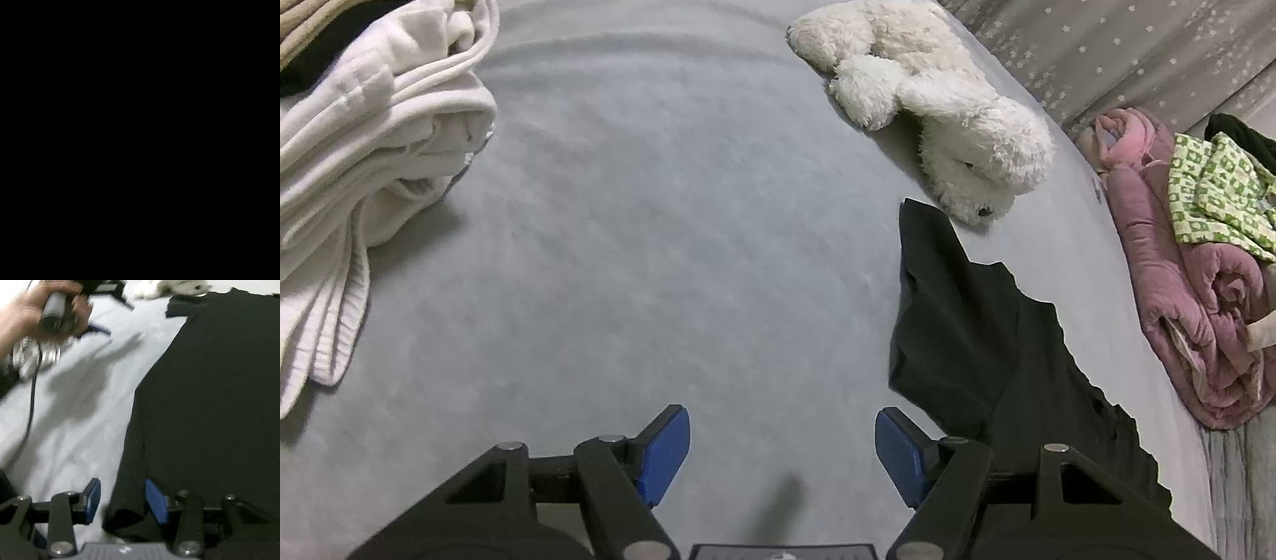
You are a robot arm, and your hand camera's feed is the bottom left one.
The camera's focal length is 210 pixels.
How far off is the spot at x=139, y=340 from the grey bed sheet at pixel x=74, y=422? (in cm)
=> about 23.4 cm
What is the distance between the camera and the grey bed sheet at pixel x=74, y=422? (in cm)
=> about 28.4 cm
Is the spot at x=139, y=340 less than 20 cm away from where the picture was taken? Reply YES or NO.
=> NO
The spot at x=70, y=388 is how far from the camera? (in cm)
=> about 35.9 cm
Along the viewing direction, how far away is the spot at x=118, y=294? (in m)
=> about 0.314 m
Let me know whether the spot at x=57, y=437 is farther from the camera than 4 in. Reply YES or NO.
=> YES
